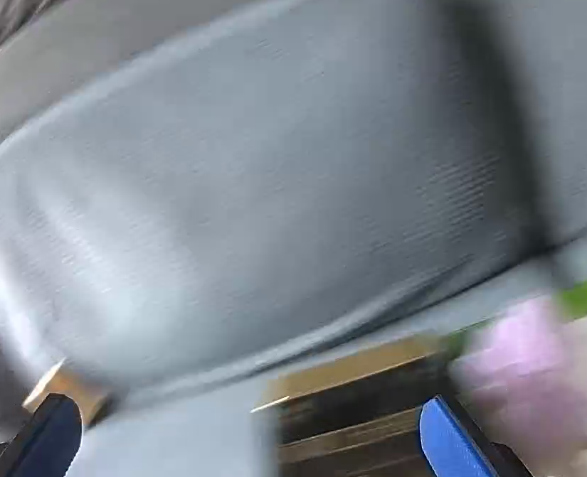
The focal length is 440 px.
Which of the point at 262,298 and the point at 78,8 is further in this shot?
the point at 78,8

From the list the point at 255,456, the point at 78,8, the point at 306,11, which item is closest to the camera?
the point at 255,456

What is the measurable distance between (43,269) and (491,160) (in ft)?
1.58

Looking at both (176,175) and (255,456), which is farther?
(176,175)

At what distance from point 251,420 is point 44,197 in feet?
1.03

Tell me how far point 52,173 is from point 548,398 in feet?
1.59

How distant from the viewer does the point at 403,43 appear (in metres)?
0.37

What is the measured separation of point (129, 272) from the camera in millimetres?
413

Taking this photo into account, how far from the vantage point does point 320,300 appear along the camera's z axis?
40.9 centimetres

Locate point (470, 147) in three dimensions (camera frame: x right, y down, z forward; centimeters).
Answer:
(17.0, -8.9, 39.3)

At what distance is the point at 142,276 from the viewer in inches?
16.20

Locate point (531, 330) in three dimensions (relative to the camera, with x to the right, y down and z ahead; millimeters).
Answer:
(151, 54, 245)

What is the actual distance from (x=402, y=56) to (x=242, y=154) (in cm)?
17.3

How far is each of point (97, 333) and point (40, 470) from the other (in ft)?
1.28

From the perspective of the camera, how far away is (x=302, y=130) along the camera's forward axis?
1.254ft

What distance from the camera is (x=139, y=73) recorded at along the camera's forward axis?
1.366ft

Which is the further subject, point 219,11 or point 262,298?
point 219,11

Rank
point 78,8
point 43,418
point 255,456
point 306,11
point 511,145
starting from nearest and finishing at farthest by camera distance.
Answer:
1. point 43,418
2. point 255,456
3. point 306,11
4. point 511,145
5. point 78,8

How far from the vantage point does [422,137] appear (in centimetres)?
38.1

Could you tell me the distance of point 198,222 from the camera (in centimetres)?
39.7

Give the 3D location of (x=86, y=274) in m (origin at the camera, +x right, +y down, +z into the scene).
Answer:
(-0.214, 0.035, 0.421)

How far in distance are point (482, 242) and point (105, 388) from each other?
444mm

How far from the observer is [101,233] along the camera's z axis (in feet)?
1.35
